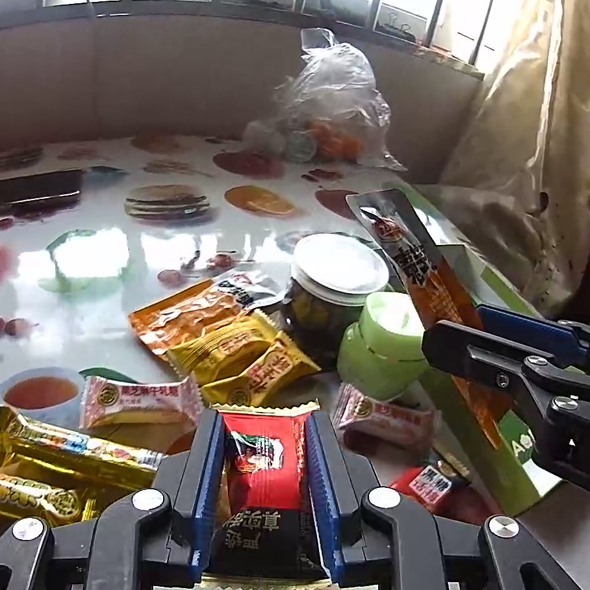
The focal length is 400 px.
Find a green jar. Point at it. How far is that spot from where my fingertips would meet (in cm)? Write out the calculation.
Where the fingertips would meet: at (258, 425), depth ≈ 13.1 cm
Green jar: at (380, 352), depth ≈ 23.1 cm
Ahead = object depth − fingertip depth = 23.1 − 13.1 = 10.0 cm
Right of the fingertips ≈ 7.2 cm
Down from the fingertips ≈ -1.6 cm
Distance = √(ahead² + right² + down²) = √(10.0² + 7.2² + (-1.6)²) = 12.4 cm
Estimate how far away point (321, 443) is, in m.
0.099
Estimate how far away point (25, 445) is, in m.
0.179
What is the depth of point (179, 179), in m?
0.457
